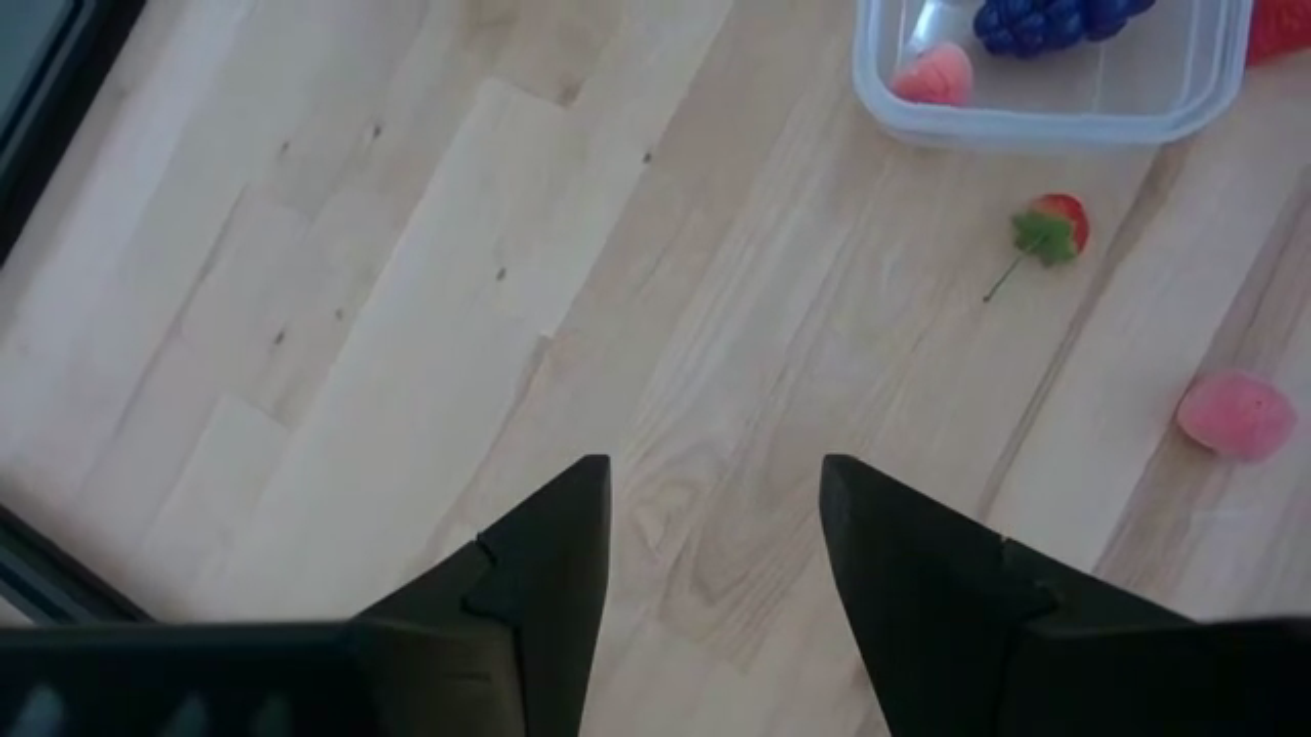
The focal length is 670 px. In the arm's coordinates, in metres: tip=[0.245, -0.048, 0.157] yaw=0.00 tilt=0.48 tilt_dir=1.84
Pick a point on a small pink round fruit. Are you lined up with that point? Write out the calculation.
Small pink round fruit: at (1236, 416)
Going straight down, the gripper lands at: (742, 466)
Gap right in the picture ≈ 0.171 m
Gap up in the picture ≈ 0.018 m
Picture right, in the arm's axes = (cos(yaw), sin(yaw)) = (cos(0.00), sin(0.00)) = (1.000, 0.000)
Picture up, in the arm's axes = (-sin(yaw), cos(yaw)) = (0.000, 1.000)
Move = gap right × picture right + gap up × picture up = 0.171 × (1.000, 0.000) + 0.018 × (0.000, 1.000) = (0.171, 0.018) m
Target = tip + move = (0.245, -0.048) + (0.171, 0.018) = (0.416, -0.030) m
Length of the move = √(0.171² + 0.018²) = 0.172 m
Lined up (within 0.02 m)? 0.172 ≥ 0.02, so no
